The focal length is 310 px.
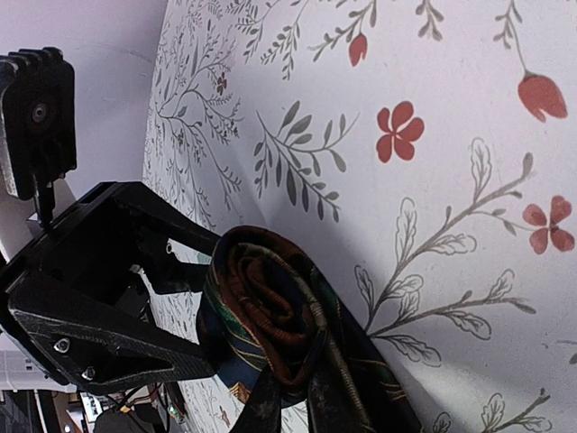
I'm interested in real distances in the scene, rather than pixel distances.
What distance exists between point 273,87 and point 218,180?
0.237 feet

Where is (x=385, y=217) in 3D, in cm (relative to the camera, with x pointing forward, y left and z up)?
(8.3, -2.7, -0.1)

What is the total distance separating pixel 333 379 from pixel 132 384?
8.6 cm

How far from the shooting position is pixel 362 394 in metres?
0.081

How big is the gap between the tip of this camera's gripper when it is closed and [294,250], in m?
0.044

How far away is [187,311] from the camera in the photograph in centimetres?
26.0

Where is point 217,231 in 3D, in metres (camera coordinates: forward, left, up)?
(0.184, 0.044, -0.010)

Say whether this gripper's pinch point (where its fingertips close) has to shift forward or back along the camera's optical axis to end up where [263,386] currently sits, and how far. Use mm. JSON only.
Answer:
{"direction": "back", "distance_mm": 18}

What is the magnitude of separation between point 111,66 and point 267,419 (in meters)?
0.485

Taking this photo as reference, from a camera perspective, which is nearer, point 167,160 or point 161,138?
point 167,160

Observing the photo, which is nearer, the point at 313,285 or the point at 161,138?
the point at 313,285

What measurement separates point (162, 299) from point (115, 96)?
1.022ft

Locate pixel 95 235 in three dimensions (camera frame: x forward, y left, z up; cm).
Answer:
(12.8, 9.4, -1.0)

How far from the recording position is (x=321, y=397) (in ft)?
0.227

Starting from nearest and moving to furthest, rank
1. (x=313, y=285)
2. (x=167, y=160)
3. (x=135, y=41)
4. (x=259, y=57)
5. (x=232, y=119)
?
(x=313, y=285), (x=259, y=57), (x=232, y=119), (x=167, y=160), (x=135, y=41)

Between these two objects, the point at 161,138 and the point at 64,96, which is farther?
the point at 161,138

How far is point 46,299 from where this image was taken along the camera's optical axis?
8.3 cm

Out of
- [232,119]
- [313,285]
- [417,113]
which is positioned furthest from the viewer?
[232,119]

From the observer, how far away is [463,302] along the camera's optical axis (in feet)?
0.209

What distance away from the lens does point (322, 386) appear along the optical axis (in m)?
0.074

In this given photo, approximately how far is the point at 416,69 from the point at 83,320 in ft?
0.419

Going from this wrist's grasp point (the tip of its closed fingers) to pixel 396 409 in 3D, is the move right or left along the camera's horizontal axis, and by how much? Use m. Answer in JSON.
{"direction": "right", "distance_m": 0.030}

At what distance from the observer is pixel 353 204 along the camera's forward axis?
0.304 ft

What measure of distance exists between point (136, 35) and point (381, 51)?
1.436 feet

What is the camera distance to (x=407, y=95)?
0.073 metres

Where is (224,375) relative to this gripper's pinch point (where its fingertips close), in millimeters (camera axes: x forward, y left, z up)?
(5, 25, -5)

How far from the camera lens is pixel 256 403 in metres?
0.067
